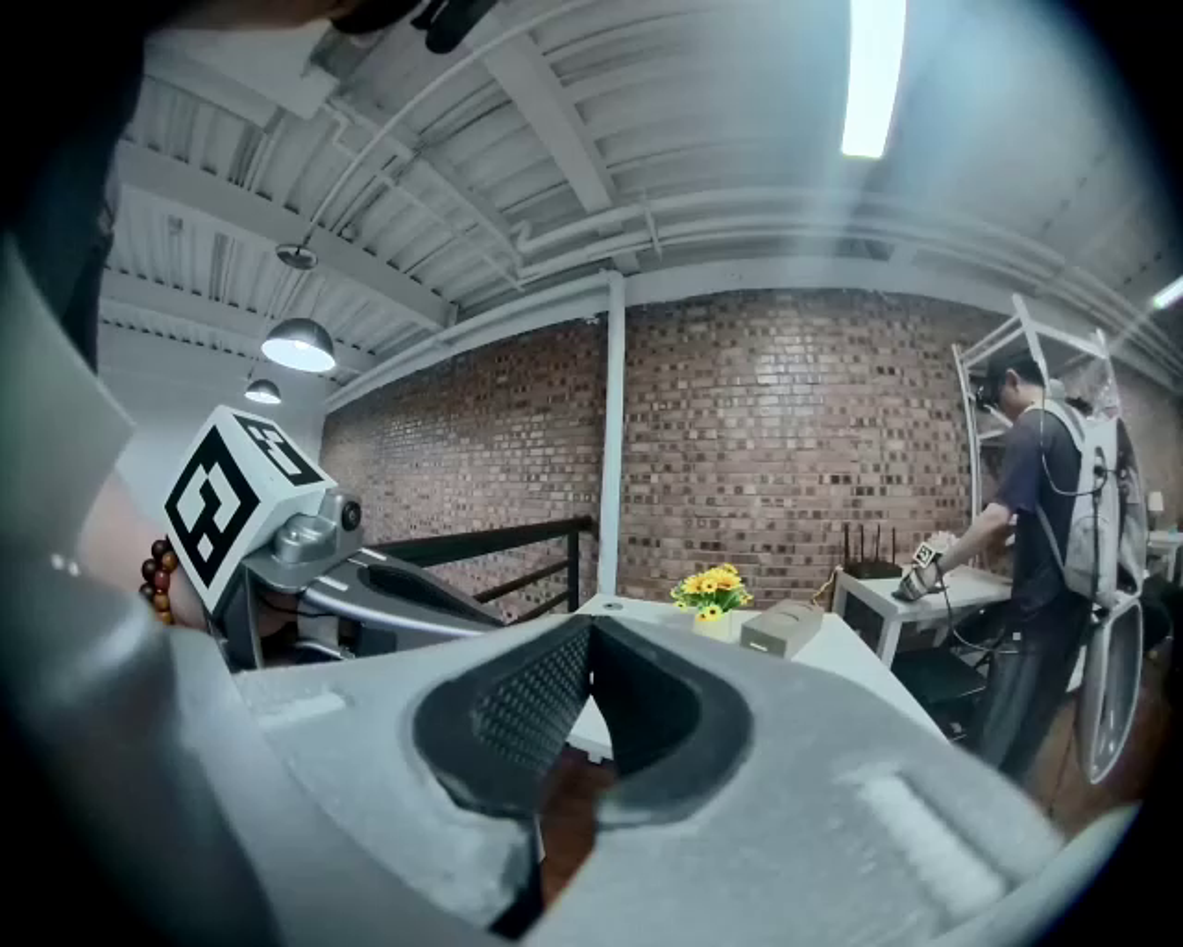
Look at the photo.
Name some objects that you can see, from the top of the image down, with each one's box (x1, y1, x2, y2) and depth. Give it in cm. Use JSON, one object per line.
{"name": "cardboard box", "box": [739, 601, 823, 660], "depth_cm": 49.9}
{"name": "yellow flower pot", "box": [693, 610, 743, 644], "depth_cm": 58.8}

